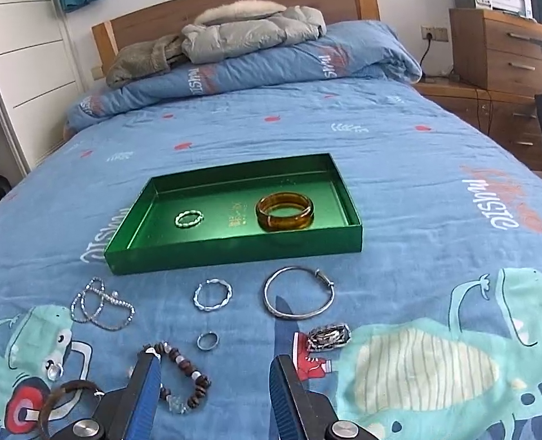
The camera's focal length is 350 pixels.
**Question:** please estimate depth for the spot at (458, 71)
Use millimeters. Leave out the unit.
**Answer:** 1669

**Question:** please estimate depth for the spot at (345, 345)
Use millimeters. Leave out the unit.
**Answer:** 276

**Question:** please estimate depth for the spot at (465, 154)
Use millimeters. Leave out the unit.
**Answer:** 601

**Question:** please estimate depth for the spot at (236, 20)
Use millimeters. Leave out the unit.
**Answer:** 1358

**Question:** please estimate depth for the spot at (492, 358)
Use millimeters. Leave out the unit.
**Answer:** 241

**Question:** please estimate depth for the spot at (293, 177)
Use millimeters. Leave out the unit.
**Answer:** 556

